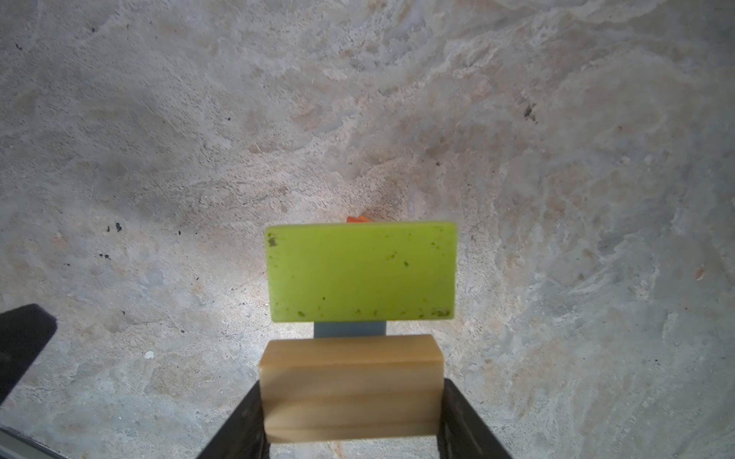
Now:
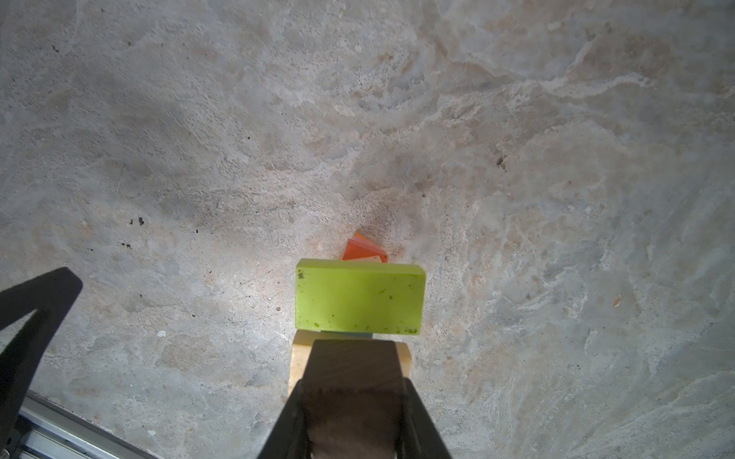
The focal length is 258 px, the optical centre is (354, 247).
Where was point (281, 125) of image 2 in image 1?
[264, 100]
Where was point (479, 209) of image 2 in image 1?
[507, 173]
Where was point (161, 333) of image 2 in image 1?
[148, 354]
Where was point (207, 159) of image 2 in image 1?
[185, 148]
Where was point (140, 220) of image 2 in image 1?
[117, 226]
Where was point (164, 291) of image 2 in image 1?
[149, 305]
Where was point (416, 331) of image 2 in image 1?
[448, 313]
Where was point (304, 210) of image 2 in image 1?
[297, 196]
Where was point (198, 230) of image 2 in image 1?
[180, 231]
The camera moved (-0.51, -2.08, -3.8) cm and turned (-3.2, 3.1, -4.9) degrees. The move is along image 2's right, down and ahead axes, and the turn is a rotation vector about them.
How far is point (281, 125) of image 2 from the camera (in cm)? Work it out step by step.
Match in image 1: (264, 100)
Lens distortion: small, but non-square pixels can throw off triangulation
Depth by eye ≈ 21.7 cm
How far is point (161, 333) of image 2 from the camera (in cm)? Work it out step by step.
Match in image 1: (148, 354)
Lens distortion: small, but non-square pixels can throw off triangulation
Depth by eye ≈ 25.2 cm
